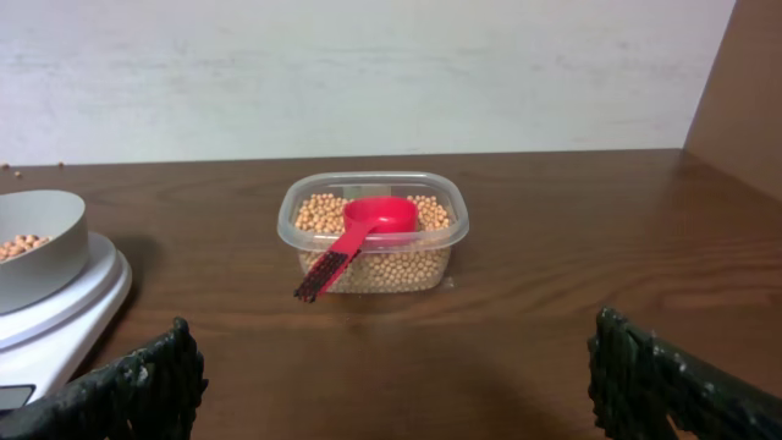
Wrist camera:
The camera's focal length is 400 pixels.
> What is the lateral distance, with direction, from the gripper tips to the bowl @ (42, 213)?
11.7 inches to the left
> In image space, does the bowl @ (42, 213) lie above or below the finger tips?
above
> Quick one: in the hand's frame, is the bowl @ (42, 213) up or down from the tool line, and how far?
2.5 inches down
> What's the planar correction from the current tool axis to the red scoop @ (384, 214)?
0.2 inches to the left, 2.5 inches down
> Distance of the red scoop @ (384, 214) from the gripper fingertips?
9.5 inches
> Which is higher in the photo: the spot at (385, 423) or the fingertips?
the fingertips
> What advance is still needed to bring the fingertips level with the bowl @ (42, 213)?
9.2 inches
